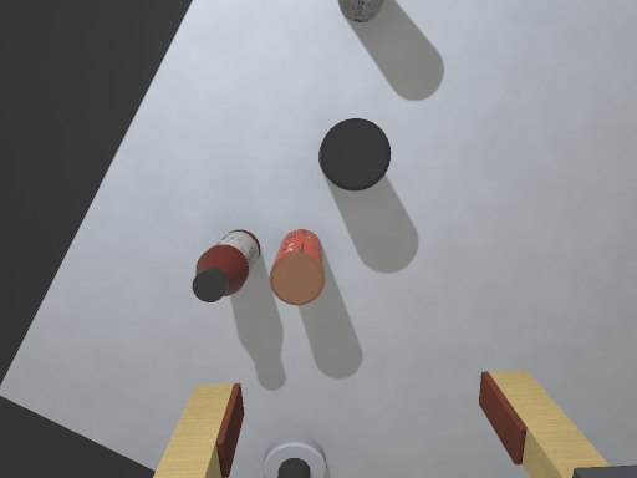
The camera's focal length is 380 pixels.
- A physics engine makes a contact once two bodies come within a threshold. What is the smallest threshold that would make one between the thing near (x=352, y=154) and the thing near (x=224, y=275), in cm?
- About 11.8 centimetres.
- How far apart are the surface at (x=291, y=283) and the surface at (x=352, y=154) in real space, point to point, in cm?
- About 13.2 centimetres.
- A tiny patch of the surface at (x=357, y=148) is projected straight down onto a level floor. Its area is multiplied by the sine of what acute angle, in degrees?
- About 90 degrees.
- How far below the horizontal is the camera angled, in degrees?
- About 78 degrees.
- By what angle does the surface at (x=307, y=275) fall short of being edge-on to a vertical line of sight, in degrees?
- About 90 degrees.
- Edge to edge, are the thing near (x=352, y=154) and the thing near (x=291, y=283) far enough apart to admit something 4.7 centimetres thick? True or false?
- True.
